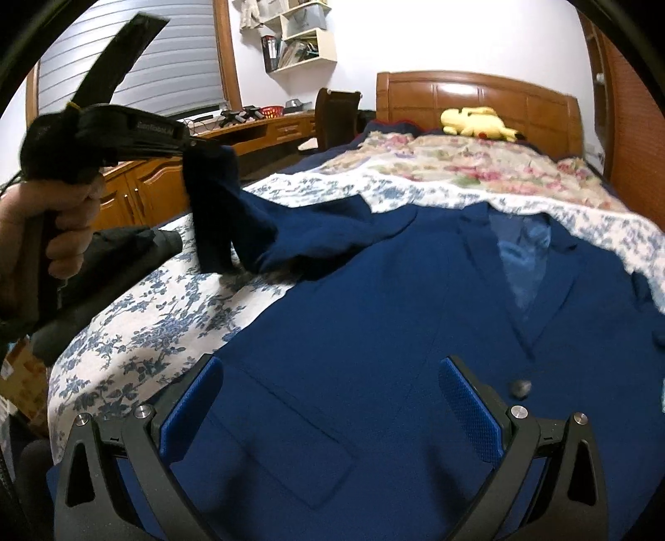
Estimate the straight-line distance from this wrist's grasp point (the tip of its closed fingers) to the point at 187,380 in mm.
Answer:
74

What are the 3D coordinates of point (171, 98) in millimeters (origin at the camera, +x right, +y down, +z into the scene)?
(-1085, -1232, 1135)

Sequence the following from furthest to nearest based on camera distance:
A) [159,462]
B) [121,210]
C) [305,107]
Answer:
1. [305,107]
2. [121,210]
3. [159,462]

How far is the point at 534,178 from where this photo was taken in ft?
1.89

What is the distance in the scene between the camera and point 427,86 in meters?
1.26

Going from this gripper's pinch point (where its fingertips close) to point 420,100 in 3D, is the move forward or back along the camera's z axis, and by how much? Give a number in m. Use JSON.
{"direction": "forward", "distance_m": 1.201}

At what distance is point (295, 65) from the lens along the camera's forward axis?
4.822 feet

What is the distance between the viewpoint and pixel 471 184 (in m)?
0.50

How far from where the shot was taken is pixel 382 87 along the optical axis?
55.43 inches

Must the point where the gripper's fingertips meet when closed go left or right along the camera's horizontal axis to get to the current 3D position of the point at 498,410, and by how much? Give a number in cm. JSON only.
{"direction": "right", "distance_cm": 5.4}

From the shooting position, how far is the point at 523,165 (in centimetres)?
72.0

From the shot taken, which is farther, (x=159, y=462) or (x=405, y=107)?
(x=405, y=107)

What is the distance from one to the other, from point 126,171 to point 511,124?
213.3 centimetres

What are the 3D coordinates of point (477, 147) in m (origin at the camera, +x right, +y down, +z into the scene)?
(0.665, -0.606, 0.906)

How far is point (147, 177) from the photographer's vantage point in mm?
870

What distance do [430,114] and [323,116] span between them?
30.55 inches

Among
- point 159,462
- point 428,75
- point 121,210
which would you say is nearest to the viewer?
point 159,462

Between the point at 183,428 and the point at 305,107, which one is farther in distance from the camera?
the point at 305,107

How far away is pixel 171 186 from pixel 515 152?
5.304 feet

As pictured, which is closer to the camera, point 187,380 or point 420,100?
point 187,380

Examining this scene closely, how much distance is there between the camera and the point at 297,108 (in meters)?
1.85

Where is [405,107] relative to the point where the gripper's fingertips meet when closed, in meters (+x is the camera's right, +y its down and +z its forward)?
(0.505, -1.220, 1.276)

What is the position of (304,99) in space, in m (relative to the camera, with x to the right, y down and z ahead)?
(-0.229, -1.541, 1.774)

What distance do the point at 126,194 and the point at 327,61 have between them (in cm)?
172.4

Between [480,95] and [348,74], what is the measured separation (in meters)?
1.01

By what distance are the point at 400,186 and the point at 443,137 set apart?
0.88 meters

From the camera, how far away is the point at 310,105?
5.888 feet
